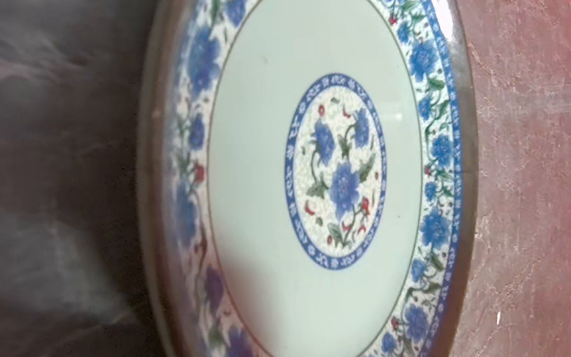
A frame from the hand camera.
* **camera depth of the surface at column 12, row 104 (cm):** 6.8
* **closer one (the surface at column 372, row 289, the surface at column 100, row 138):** surface at column 100, row 138
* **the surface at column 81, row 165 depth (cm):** 7.7
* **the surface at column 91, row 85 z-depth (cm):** 7.8
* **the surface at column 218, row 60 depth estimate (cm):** 9.2
